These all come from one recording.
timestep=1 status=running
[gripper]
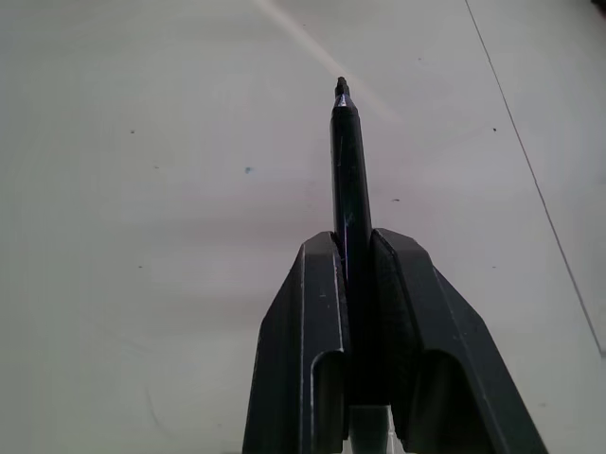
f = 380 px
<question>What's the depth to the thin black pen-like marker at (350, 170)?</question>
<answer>99 millimeters</answer>
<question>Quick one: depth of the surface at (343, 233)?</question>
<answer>90 millimeters</answer>
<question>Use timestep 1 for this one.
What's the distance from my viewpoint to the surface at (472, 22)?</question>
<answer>345 millimeters</answer>
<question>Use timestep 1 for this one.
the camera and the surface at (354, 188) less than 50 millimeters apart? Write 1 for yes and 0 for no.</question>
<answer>0</answer>
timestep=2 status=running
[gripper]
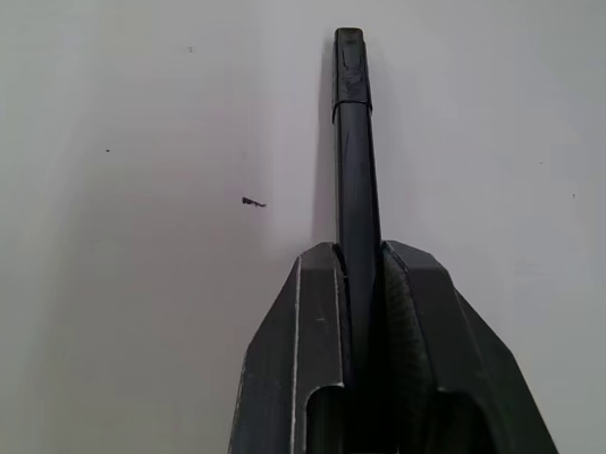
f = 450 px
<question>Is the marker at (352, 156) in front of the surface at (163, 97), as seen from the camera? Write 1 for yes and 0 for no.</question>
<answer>1</answer>
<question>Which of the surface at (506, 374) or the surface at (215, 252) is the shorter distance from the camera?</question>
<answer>the surface at (506, 374)</answer>
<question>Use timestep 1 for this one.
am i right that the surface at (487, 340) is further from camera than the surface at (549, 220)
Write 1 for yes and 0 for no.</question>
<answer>0</answer>
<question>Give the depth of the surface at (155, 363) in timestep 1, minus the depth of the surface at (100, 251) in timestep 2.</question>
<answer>38 millimeters</answer>
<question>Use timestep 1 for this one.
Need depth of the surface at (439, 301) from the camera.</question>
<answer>63 millimeters</answer>
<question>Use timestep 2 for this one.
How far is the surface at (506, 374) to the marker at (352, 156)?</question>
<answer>58 millimeters</answer>
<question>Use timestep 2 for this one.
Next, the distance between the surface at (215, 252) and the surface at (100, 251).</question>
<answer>28 millimeters</answer>
